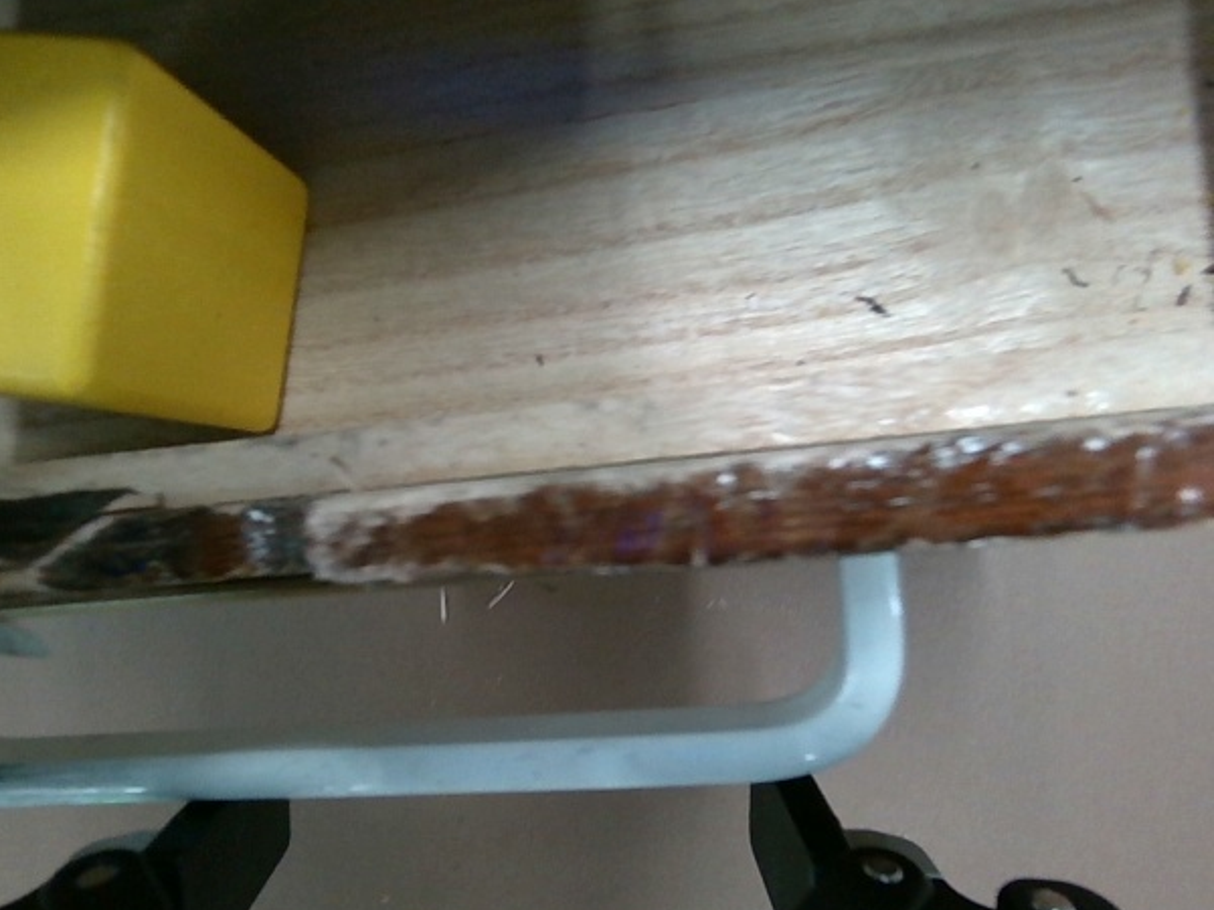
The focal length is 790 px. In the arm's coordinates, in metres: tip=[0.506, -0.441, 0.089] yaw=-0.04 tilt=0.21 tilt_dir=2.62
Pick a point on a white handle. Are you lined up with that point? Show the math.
White handle: pixel (794, 735)
Spot straight below the gripper: (598, 648)
Error right in the image ≈ 0.052 m
Error up in the image ≈ 0.019 m (as if seen from straight overhead; perspective puts the point's pixel below the landing spot)
Image right, in the arm's axes = (cos(yaw), sin(yaw)) = (cos(-0.04), sin(-0.04)) = (0.999, -0.040)
Image up, in the arm's axes = (-sin(yaw), cos(yaw)) = (0.040, 0.999)
Move = error right × image right + error up × image up = 0.052 × (0.999, -0.040) + 0.019 × (0.040, 0.999) = (0.053, 0.017) m
New position = tip + move = (0.506, -0.441) + (0.053, 0.017) = (0.559, -0.424) m
Distance to move = √(0.053² + 0.017²) = 0.056 m
Lined up (within 0.02 m)? 0.056 ≥ 0.02, so no
